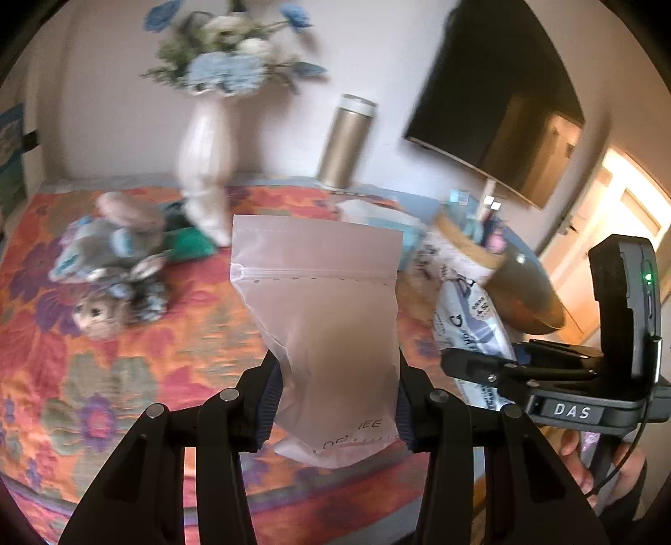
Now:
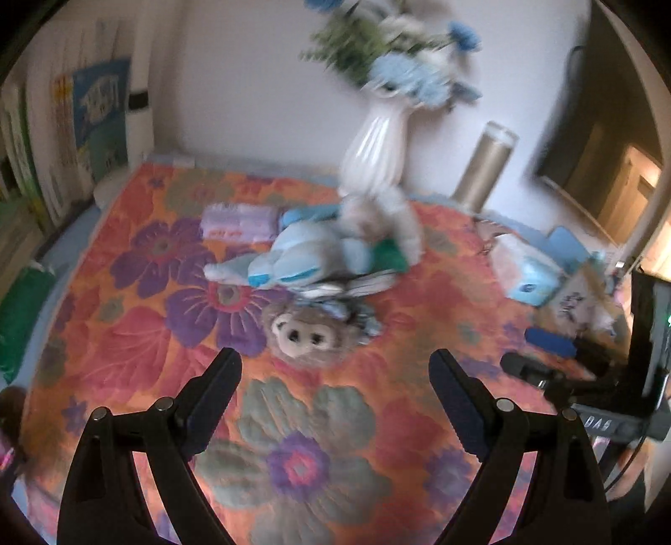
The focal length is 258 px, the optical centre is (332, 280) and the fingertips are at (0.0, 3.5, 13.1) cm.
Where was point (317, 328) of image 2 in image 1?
[97, 306]
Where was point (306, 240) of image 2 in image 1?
[82, 237]
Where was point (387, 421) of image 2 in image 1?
[168, 386]
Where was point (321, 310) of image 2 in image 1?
[106, 291]
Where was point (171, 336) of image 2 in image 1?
[36, 328]
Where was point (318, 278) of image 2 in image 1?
[86, 264]
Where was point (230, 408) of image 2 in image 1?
[62, 376]
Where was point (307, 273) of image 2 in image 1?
[71, 260]
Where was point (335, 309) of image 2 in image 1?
[117, 290]
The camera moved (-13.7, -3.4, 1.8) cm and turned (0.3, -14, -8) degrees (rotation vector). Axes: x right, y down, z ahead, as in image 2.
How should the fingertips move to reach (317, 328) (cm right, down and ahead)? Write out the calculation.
Same point in image 1: (97, 306)
Lens distortion: too large to triangulate
Depth by eye ~ 15.9 cm
Right of the camera = (x - centre x) * depth / focal length = (317 - 332) * 15.9 / 258 = -0.9 cm
Down from the camera = (y - centre y) * depth / focal length = (328 - 280) * 15.9 / 258 = 3.0 cm
Offset = (right, down, depth) - fingertips = (-0.9, 3.0, 15.9) - (0.0, 3.5, 13.1) = (-0.9, -0.5, 2.8) cm
Is that point where the fingertips would close? no
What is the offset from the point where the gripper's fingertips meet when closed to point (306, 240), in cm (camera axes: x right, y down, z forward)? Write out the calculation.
Same point in image 1: (82, 237)
Lens distortion: too large to triangulate
Depth by eye ~ 14.8 cm
Right of the camera = (x - centre x) * depth / focal length = (306 - 332) * 14.8 / 258 = -1.5 cm
Down from the camera = (y - centre y) * depth / focal length = (240 - 280) * 14.8 / 258 = -2.3 cm
Offset = (right, down, depth) - fingertips = (-1.5, -2.3, 14.8) - (0.0, 3.5, 13.1) = (-1.5, -5.8, 1.7) cm
Is that point where the fingertips would close? no
